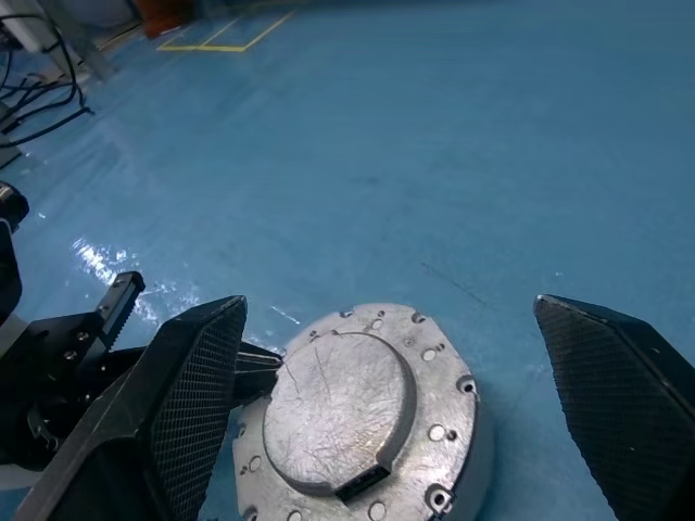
<question>The lid at 338,406 — depth? Tell me briefly.</question>
<answer>Somewhere near 147 mm.</answer>
<question>Could you figure out which of the spot at 500,202 and the spot at 459,137 is farther away? Tell me briefly.</question>
<answer>The spot at 459,137 lies farther out.</answer>
<question>the depth at the spot at 109,84? Tell me briefly.</question>
<answer>Its depth is about 781 mm.</answer>
<question>Let me know whether the spot at 267,478 is farther from the camera than 300 mm.</question>
<answer>no</answer>
